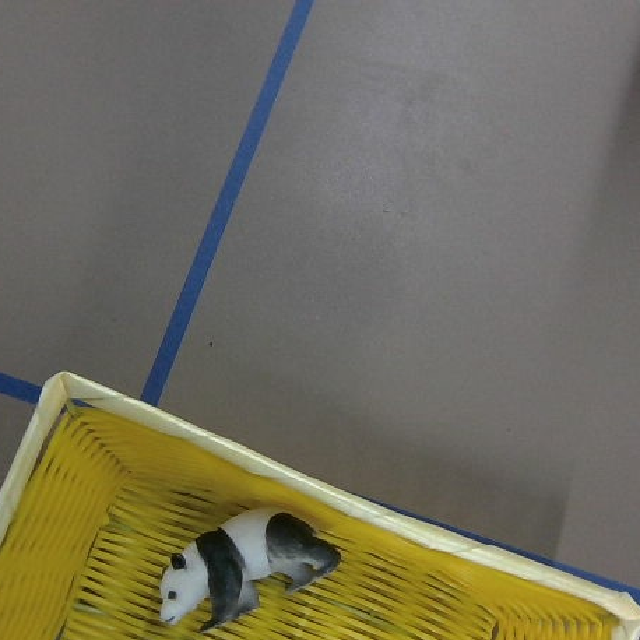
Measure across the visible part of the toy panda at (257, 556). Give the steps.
Physical size ≈ 7.8 cm
Endpoints: (162, 600), (313, 531)
Size in pixels = √((313 - 162)² + (600 - 531)²) = 166 px
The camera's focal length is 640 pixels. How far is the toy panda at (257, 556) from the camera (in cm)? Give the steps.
Distance = focal length × physical size / size in pixels = 640 × 7.8 / 166 = 30.1 cm
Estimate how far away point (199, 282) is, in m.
0.36
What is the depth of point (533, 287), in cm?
39.1
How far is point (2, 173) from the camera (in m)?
0.36
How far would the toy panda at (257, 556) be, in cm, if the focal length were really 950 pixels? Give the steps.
Distance = focal length × physical size / size in pixels = 950 × 7.8 / 166 = 44.6 cm
